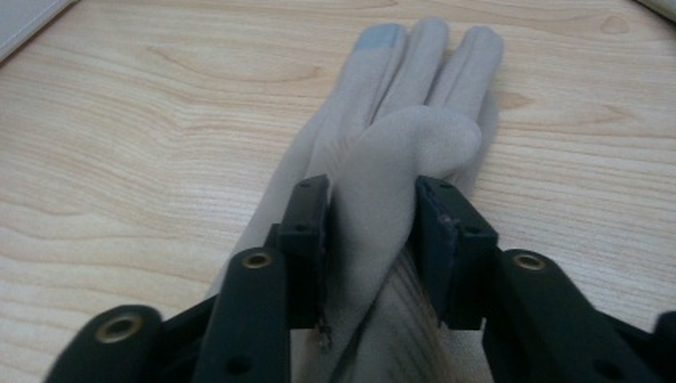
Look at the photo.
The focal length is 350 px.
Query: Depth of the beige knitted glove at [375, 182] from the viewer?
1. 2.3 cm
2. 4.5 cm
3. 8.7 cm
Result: 3
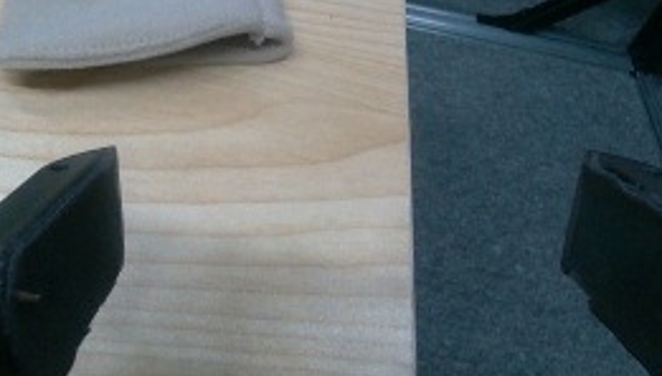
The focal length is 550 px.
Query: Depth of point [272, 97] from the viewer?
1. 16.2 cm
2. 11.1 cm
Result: 1
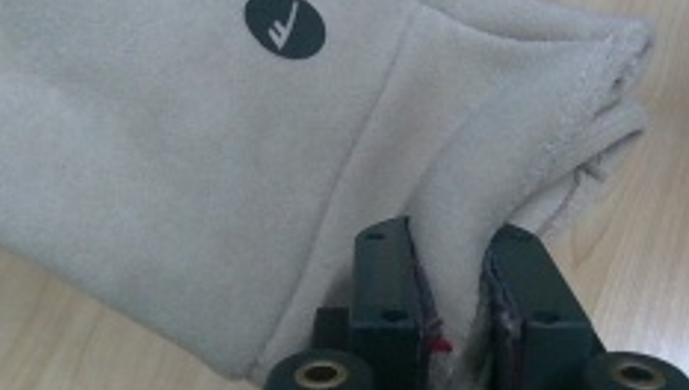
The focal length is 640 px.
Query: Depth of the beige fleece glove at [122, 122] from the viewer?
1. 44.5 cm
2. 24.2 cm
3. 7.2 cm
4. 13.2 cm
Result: 4
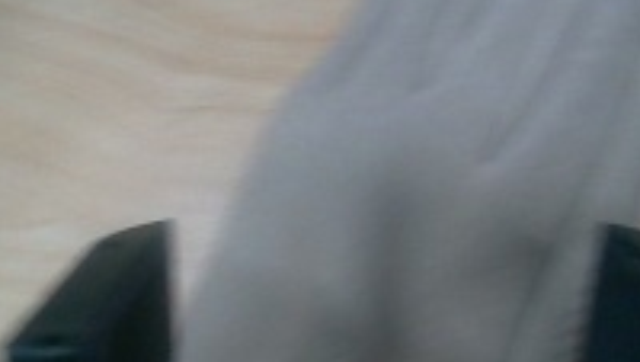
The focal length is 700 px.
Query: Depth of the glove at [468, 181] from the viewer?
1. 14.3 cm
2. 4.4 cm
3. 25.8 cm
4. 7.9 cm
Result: 1
